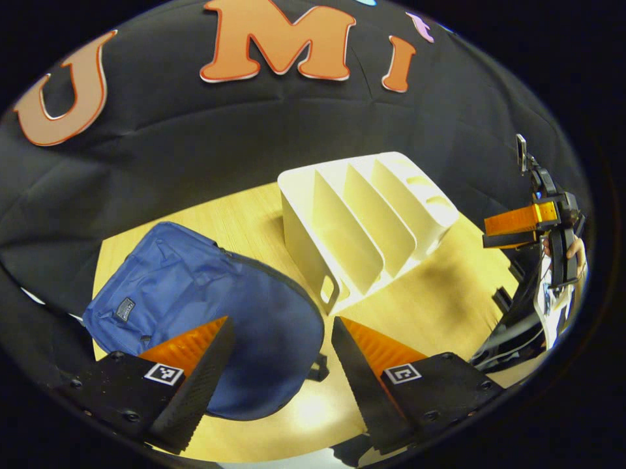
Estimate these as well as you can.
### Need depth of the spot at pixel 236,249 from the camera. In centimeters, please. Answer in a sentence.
Measured from the camera, the spot at pixel 236,249 is 50.6 centimeters away.

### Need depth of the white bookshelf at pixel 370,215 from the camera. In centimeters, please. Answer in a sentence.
Measured from the camera, the white bookshelf at pixel 370,215 is 46.3 centimeters away.

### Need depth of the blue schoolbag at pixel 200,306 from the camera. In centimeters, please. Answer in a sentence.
Measured from the camera, the blue schoolbag at pixel 200,306 is 30.6 centimeters away.

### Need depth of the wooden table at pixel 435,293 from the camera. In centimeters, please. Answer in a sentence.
Measured from the camera, the wooden table at pixel 435,293 is 45.2 centimeters away.

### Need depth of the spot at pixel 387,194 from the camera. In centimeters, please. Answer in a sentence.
Measured from the camera, the spot at pixel 387,194 is 49.4 centimeters away.

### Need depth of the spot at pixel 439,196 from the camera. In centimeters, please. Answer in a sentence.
Measured from the camera, the spot at pixel 439,196 is 43.5 centimeters away.

